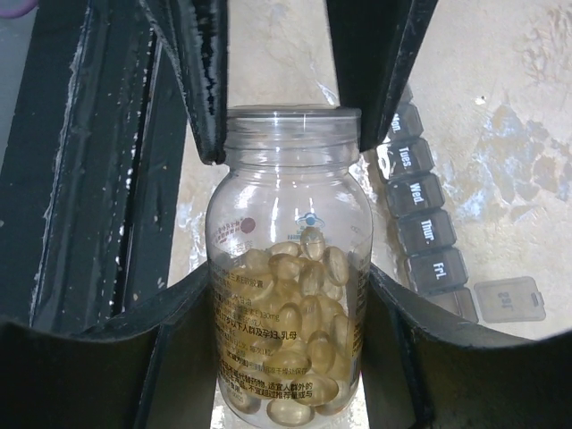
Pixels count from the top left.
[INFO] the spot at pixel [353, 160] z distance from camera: 9.7 cm.
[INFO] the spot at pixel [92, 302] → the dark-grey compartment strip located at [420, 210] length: 26.2 cm.
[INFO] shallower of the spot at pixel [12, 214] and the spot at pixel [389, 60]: The spot at pixel [389, 60].
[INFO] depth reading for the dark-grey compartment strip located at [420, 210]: 25.5 cm.
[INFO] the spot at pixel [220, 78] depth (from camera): 7.4 cm.
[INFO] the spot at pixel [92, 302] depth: 27.5 cm.
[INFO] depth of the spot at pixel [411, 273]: 24.9 cm.
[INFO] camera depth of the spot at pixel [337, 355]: 10.3 cm.
